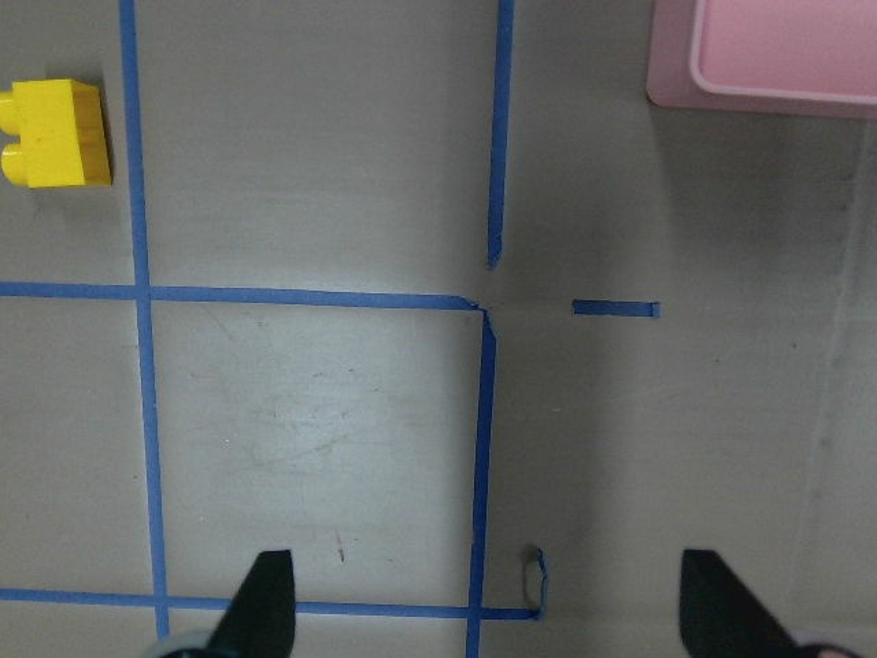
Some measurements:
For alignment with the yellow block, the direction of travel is left.
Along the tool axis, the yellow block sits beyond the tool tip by 0.245 m.
